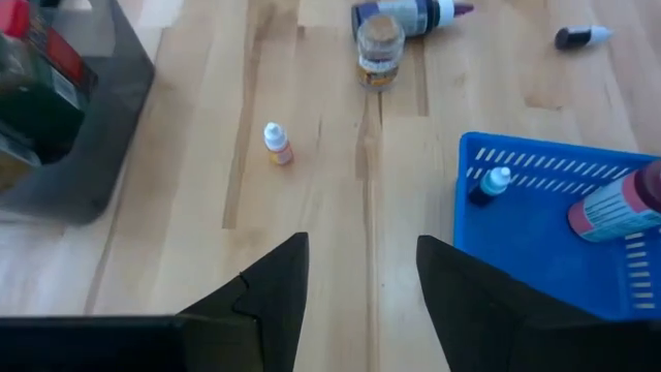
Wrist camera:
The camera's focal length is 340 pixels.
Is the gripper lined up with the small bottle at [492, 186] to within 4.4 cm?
No
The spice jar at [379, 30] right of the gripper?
Yes
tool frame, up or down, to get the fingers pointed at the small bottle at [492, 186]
Down
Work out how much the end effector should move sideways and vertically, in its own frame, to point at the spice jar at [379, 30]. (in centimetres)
2.6 cm right, 8.4 cm up
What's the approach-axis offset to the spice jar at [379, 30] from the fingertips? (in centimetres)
20.2 cm
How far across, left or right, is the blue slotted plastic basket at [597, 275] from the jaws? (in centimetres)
18.8 cm right
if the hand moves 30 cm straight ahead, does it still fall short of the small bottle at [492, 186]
No
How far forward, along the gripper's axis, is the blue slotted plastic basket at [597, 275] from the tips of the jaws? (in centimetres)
11.6 cm
